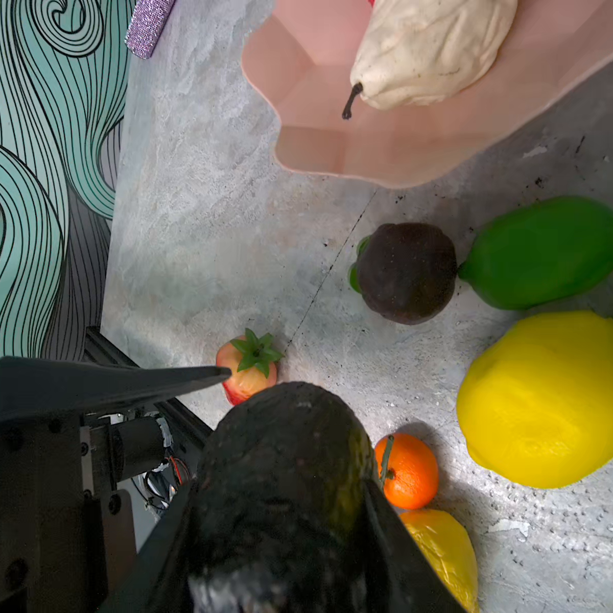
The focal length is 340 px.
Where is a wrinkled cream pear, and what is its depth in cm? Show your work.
Location: (431, 47)
Edges: (356, 55), (496, 55)
Size in the image = 496 - 356 = 140 px
Real size ≈ 7.6 cm
Distance from the camera = focal length * real size / size in the image = 340 * 7.6 / 140 = 18.5 cm
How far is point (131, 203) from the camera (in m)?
0.540
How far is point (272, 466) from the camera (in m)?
0.078
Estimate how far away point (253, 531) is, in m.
0.069
